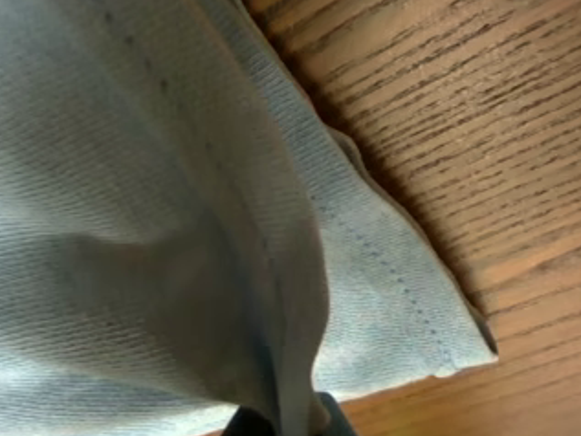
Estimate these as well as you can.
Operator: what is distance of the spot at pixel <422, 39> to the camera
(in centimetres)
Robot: approximately 8.7 centimetres
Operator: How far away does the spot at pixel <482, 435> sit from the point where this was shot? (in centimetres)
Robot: approximately 19.0 centimetres
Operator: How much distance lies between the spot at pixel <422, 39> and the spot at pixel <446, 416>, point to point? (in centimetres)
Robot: approximately 13.1 centimetres
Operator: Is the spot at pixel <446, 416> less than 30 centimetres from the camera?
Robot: yes
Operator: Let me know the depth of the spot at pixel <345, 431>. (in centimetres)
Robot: approximately 7.8 centimetres
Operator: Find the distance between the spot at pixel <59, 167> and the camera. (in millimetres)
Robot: approximately 92 millimetres
